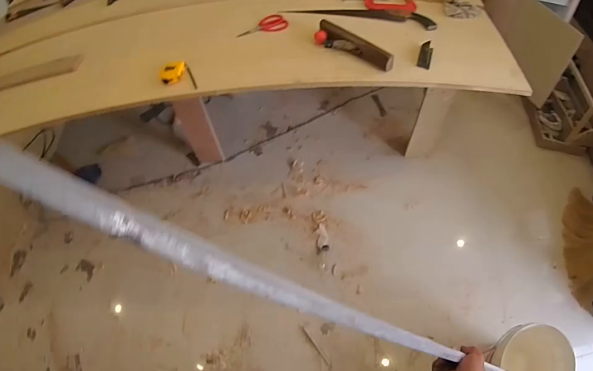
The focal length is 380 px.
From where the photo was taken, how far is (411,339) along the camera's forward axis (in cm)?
43.0

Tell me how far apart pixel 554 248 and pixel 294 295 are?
168.9 cm

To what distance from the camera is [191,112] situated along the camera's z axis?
1.464m

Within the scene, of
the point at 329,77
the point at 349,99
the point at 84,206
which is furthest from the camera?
the point at 349,99

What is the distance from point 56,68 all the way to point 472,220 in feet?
5.822

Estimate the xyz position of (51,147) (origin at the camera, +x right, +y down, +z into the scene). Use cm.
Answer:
(-141.4, -27.1, 184.0)

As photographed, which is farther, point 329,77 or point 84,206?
point 329,77

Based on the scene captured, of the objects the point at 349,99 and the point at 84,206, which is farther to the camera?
the point at 349,99

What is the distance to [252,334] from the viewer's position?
1.348 metres

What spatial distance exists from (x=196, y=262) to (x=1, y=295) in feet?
6.153

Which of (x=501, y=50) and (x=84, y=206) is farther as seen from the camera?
(x=501, y=50)

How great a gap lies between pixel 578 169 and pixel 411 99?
3.327 ft

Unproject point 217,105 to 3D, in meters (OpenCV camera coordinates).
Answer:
(-0.415, -0.427, 1.924)

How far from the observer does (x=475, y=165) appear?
1.677 m

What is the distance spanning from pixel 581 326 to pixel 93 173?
94.57 inches

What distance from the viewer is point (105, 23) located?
116.4 centimetres

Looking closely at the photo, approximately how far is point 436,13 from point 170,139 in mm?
1349

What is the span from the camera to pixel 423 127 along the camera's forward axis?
1.544 meters

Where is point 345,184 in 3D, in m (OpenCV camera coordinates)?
(0.212, -0.006, 1.640)

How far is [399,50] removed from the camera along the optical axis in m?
1.006

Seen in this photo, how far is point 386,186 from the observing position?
1633 mm

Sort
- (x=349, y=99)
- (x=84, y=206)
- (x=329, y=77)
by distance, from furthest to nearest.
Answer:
(x=349, y=99) > (x=329, y=77) > (x=84, y=206)

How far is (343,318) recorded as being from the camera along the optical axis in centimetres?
33.7
